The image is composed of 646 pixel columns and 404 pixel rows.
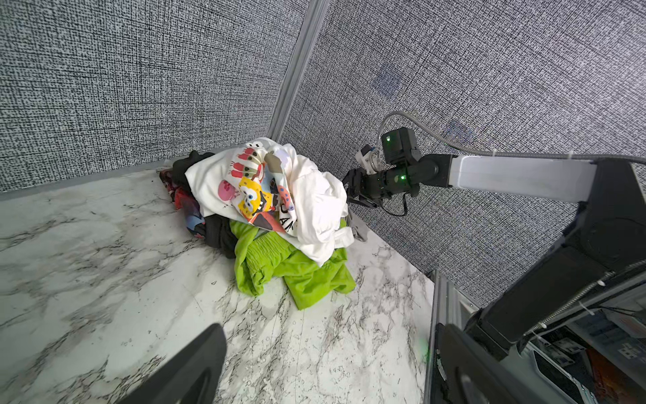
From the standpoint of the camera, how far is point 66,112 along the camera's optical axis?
0.36 metres

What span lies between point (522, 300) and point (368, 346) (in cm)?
27.6

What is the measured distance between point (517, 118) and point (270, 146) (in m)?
0.58

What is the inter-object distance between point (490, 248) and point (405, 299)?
30.8 cm

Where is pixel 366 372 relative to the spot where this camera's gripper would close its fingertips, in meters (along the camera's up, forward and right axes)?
(-0.230, 0.314, 0.065)

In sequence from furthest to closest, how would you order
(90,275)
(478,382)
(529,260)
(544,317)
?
(529,260), (544,317), (90,275), (478,382)

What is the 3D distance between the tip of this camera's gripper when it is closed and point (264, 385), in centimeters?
31.2

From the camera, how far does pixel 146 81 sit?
0.43 m

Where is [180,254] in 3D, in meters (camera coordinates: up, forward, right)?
(-0.077, 0.390, -0.260)

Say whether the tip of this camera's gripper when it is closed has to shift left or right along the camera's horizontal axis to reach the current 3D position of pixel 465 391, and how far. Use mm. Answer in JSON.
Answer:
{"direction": "right", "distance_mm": 47}

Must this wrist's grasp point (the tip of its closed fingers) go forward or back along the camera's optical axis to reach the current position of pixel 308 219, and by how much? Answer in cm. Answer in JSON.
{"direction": "forward", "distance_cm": 29.3}

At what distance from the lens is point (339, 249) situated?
0.53 meters

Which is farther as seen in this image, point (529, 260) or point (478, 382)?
point (529, 260)

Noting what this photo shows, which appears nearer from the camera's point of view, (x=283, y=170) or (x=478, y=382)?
(x=478, y=382)

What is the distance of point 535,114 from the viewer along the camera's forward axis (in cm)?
52.7

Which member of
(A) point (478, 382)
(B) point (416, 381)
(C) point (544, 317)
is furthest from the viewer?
(B) point (416, 381)

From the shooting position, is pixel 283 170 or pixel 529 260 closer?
pixel 283 170

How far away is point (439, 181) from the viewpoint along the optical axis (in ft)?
1.38

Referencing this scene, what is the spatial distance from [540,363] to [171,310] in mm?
959

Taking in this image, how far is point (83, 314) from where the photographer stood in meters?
0.28

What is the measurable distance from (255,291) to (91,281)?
0.22 metres

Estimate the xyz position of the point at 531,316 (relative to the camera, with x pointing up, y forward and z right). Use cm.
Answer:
(-16.8, 36.7, 32.7)

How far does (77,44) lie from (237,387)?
0.52m

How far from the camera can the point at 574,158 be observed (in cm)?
30.9

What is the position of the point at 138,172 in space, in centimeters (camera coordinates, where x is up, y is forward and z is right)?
(6.3, 45.7, -39.2)

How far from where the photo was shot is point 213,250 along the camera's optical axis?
0.42m

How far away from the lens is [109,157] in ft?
1.45
